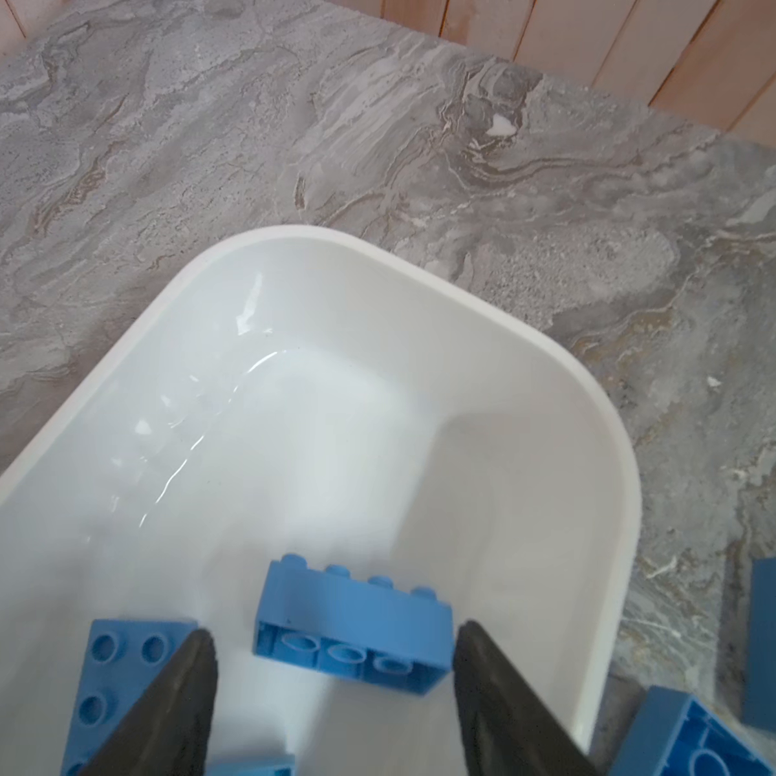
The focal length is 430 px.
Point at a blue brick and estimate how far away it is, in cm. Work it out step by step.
Location: (366, 632)
Opposite edges: (344, 678), (369, 580)
Size in pixels = sqrt((369 - 344)**2 + (678 - 580)**2) = 101 px
Physical size ~ 3.5 cm
Distance from the camera = focal length * physical size / size in pixels = 430 * 3.5 / 101 = 14.9 cm
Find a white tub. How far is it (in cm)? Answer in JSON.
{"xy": [323, 410], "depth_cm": 20.1}
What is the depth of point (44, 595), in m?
0.147
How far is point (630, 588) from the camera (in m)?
0.185
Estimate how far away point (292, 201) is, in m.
0.253
